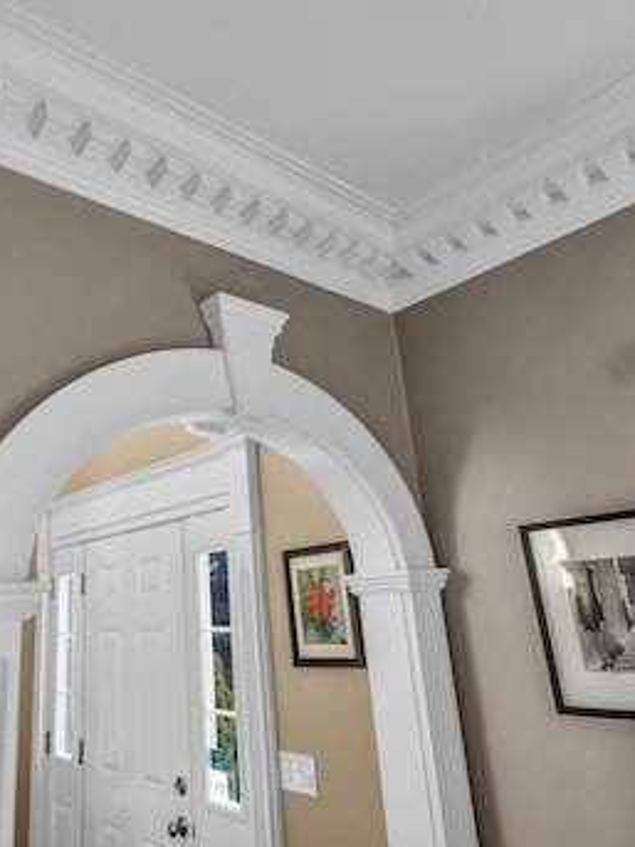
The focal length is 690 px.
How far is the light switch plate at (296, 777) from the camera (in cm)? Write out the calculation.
Opposite edges: (298, 752), (299, 796)
Real size ≈ 15.9 cm
Apparent size = √((299 - 298)² + (796 - 752)²) = 44 px
Depth = focal length · real size / apparent size = 690 · 15.9 / 44 = 249.3 cm
